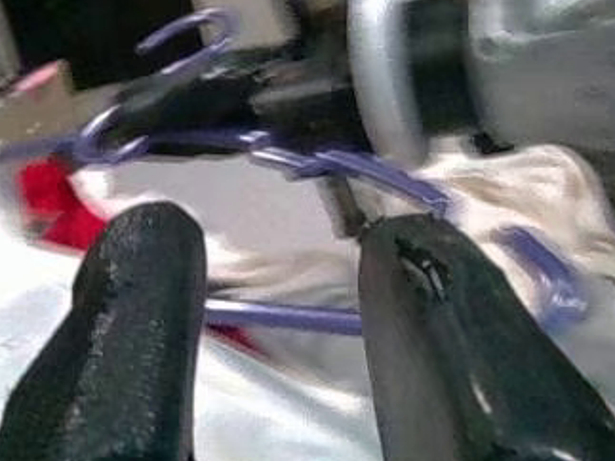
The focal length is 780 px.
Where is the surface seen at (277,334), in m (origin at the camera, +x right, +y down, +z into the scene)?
(-0.013, 0.038, 0.286)

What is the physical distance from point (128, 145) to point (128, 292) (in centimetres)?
23.6

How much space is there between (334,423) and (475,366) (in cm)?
17.1

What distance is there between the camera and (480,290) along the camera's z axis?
0.260 ft

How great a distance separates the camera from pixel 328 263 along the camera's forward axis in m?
0.345

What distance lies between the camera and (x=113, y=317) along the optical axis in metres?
0.070

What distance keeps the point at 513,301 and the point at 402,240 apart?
0.050 feet

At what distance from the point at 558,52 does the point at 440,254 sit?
6.25 inches

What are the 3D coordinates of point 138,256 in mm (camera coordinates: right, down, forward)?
(-18, 3, 81)

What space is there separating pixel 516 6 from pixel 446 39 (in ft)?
0.073

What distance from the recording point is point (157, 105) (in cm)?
28.9

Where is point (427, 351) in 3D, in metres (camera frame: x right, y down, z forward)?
(0.011, 0.011, 0.074)

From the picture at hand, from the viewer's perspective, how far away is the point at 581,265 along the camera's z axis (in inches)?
14.52

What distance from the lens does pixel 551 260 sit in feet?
1.146

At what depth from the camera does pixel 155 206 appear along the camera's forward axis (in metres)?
0.094

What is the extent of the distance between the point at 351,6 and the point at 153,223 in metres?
0.181

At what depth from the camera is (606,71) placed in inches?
8.83

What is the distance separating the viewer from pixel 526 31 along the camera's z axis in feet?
0.738
